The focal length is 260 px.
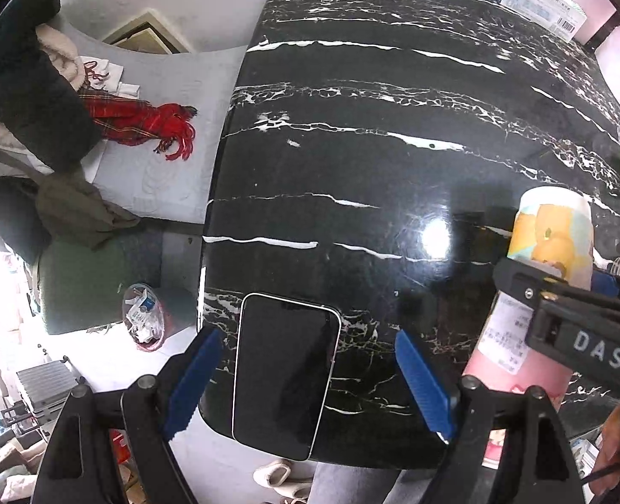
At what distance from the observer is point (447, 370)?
78mm

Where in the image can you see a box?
(544, 2)

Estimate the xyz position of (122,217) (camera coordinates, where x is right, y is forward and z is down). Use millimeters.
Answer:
(-490, 553, -90)

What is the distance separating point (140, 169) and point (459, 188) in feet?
2.170

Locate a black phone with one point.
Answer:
(284, 377)

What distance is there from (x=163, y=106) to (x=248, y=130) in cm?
54.7

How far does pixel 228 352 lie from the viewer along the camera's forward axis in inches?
7.64

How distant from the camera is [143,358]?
1075 mm

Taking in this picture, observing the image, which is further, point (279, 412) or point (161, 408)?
point (279, 412)

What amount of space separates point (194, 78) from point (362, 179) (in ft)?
2.108

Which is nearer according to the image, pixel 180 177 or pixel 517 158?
pixel 517 158

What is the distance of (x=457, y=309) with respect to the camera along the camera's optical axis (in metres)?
0.162

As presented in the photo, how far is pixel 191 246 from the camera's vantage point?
3.386 ft

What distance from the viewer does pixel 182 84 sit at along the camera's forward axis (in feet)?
1.747

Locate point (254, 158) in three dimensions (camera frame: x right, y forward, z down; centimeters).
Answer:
(-4.4, 19.3, -7.3)

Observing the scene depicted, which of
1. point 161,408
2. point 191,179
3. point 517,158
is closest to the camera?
point 161,408

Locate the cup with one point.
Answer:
(544,253)

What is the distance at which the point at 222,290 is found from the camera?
0.196 m

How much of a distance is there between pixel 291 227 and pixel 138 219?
2.028 ft

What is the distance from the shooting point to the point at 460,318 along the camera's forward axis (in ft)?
0.530
